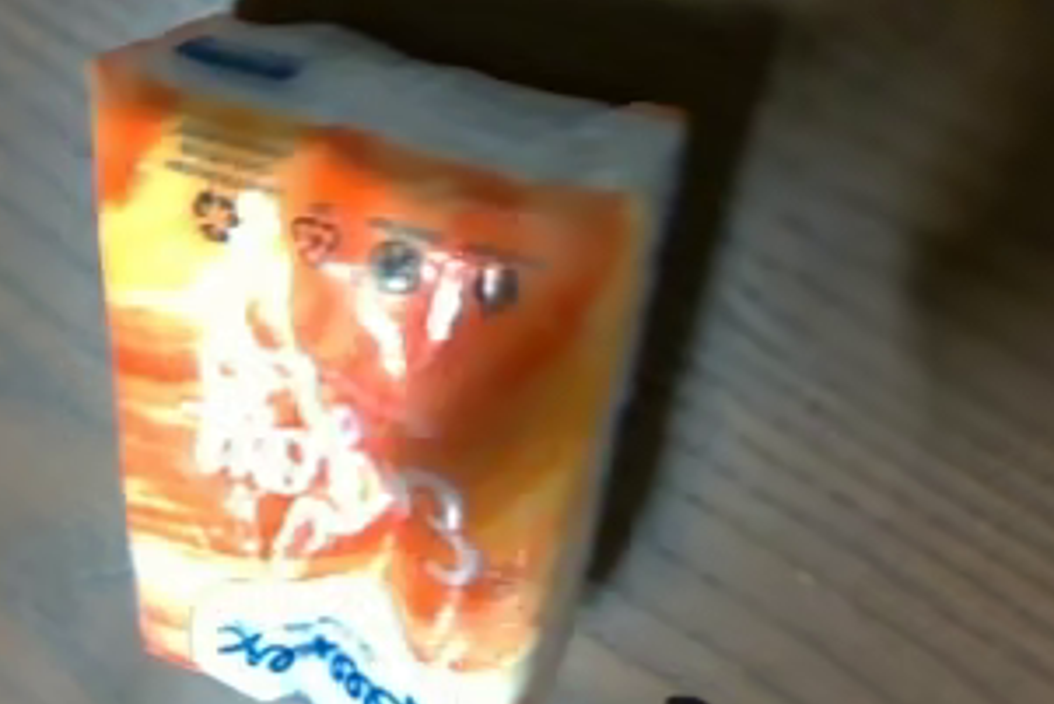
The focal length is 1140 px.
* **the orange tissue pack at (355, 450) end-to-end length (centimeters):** 7
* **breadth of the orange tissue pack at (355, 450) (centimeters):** 5
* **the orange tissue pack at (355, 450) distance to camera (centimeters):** 10
